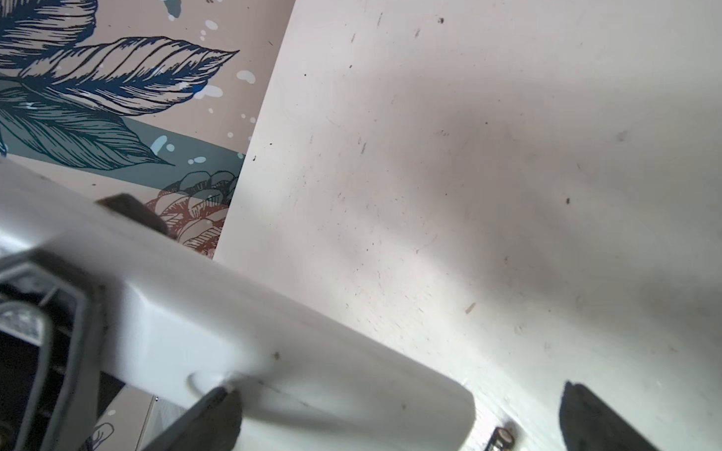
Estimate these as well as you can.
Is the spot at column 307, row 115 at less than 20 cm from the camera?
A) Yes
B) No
B
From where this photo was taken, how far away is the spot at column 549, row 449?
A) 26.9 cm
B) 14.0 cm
B
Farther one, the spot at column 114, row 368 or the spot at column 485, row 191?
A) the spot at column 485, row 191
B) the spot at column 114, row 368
A
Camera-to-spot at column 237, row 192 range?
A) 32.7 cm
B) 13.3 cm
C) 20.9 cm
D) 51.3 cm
D
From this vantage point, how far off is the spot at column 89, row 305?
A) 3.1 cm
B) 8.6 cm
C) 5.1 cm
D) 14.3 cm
B
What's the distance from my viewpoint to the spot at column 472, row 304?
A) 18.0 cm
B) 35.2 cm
A
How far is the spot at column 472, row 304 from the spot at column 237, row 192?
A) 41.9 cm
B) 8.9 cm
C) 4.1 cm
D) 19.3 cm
A
